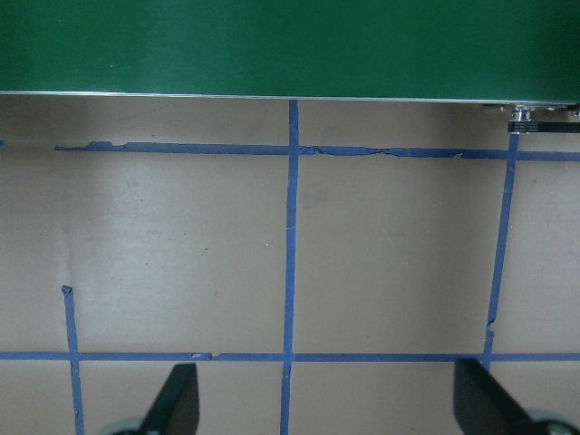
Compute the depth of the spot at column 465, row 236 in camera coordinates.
approx. 0.478 metres
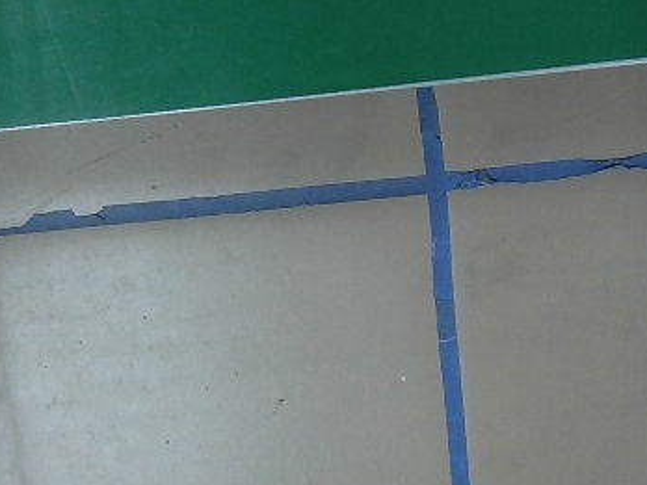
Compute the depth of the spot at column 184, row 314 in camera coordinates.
approx. 0.473 metres
